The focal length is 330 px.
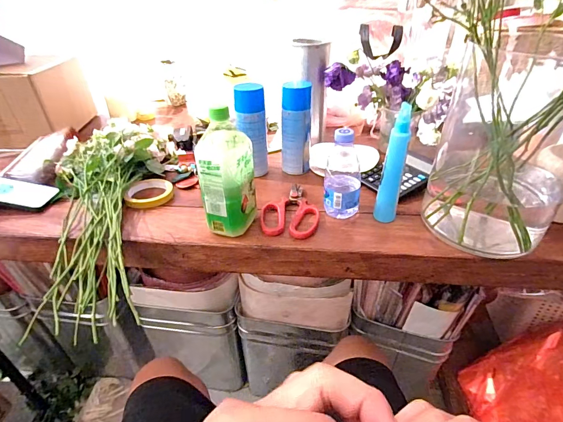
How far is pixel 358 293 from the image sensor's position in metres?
0.830

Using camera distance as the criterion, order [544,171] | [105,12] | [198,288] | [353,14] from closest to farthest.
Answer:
[544,171] < [198,288] < [353,14] < [105,12]

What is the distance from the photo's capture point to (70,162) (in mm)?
740

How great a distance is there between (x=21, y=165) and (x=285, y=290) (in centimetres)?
66.7

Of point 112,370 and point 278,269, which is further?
point 112,370

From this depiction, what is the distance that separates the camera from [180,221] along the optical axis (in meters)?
0.633

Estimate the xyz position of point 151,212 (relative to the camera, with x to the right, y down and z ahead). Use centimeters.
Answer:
(-25.6, 0.4, 65.6)

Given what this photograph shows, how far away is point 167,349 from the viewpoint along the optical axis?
1.059 m

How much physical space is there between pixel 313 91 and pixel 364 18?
44.5cm

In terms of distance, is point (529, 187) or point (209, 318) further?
point (209, 318)

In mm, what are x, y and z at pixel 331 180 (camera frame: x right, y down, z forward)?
(93, -57, 610)

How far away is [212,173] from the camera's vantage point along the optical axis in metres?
0.510

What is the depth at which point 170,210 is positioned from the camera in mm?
662

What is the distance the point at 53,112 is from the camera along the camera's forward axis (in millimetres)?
887

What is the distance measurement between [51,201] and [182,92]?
2.176 ft

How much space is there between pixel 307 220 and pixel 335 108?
2.019ft

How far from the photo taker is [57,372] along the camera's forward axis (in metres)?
1.140

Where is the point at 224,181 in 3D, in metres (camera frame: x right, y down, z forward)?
(-0.088, -0.046, 0.514)

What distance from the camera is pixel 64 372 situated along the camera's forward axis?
1139 mm

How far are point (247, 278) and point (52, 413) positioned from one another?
834 millimetres

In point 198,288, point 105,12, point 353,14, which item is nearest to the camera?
point 198,288

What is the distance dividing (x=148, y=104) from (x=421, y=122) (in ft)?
3.124

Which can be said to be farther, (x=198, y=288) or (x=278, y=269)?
(x=198, y=288)
